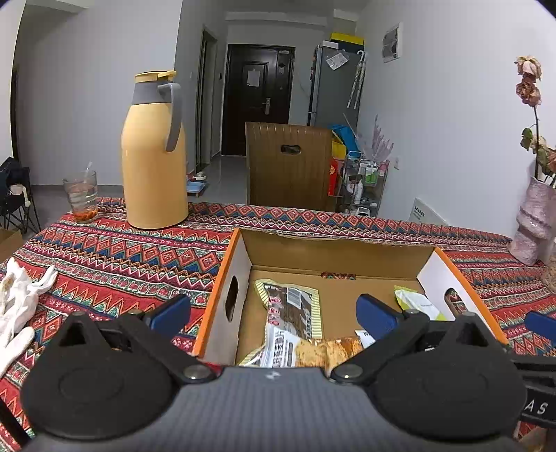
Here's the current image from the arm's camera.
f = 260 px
Checking: how far is the point at 251,202 from my camera right now (meters)?

1.123 meters

So how far is the point at 442,263 from the point at 362,59 (meters)?

2.968 meters

the point at 362,59 further from lens than the point at 394,118

yes

Give the depth of the point at 442,263 relative to the camera. I need it in meters.

0.346 meters

